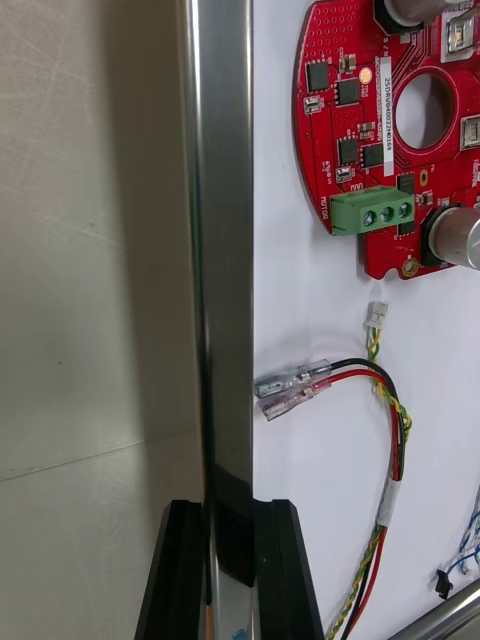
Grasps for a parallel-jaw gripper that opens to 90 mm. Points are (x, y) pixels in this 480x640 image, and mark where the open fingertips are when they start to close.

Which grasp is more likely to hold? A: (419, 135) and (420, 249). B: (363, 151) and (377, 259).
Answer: B

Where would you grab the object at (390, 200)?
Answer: [[366, 150], [374, 262]]

